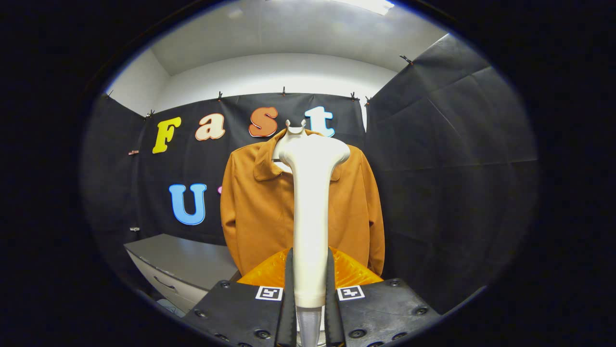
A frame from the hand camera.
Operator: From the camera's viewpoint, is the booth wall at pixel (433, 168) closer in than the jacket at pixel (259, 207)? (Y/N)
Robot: N.
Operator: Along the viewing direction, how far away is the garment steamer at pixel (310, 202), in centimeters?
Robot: 13.6 centimeters.
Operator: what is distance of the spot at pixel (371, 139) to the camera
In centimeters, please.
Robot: 110.9 centimeters.
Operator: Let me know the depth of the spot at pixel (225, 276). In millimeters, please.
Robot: 300 millimeters.
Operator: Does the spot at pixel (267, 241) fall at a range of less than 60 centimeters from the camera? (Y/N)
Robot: Y.
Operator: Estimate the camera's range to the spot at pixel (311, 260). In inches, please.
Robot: 4.3 inches.
